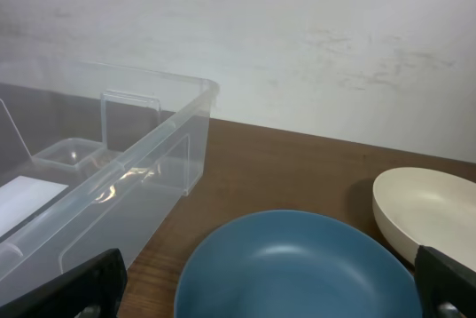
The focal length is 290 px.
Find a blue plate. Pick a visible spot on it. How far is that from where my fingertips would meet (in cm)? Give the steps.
Where the fingertips would meet: pixel (262, 264), depth ≈ 9.5 cm
Blue plate: pixel (292, 266), depth ≈ 30.9 cm
Forward = object depth - fingertip depth = 30.9 - 9.5 = 21.4 cm
Right of the fingertips ≈ 3.1 cm
Down from the fingertips ≈ 8.0 cm
Distance = √(forward² + right² + down²) = √(21.4² + 3.1² + 8.0²) = 23.1 cm
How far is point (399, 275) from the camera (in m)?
0.259
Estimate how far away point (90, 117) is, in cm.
45.0
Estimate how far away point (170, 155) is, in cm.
29.5
